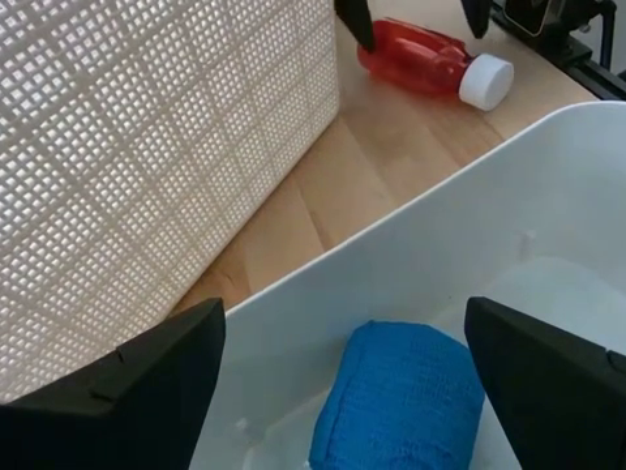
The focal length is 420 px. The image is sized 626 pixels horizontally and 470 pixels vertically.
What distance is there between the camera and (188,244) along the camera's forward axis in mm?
210

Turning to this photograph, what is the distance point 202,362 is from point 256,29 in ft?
0.525

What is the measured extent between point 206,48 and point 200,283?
118 millimetres

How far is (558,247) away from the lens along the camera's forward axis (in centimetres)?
19.2

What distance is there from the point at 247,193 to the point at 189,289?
6.0 cm

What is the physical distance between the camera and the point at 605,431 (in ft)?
0.206

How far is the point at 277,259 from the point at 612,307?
0.155m

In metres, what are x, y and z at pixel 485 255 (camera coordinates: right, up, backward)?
(0.074, -0.009, -0.181)

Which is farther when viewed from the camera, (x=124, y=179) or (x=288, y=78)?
(x=288, y=78)

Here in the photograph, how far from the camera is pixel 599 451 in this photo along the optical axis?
64mm

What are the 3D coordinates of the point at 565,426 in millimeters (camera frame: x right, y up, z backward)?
(43, -32, -71)

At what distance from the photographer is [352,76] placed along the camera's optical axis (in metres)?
0.317

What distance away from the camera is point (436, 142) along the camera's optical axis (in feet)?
0.846

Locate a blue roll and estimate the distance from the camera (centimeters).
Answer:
(399, 393), 13.4 centimeters

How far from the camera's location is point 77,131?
5.59 inches

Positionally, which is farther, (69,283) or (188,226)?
(188,226)

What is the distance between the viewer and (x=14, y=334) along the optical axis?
0.149 m

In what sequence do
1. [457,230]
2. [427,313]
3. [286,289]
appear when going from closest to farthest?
[286,289] < [457,230] < [427,313]
